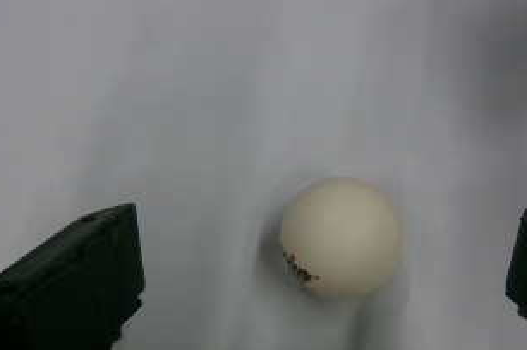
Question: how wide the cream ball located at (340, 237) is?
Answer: 3.8cm

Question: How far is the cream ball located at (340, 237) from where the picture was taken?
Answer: 10.7cm

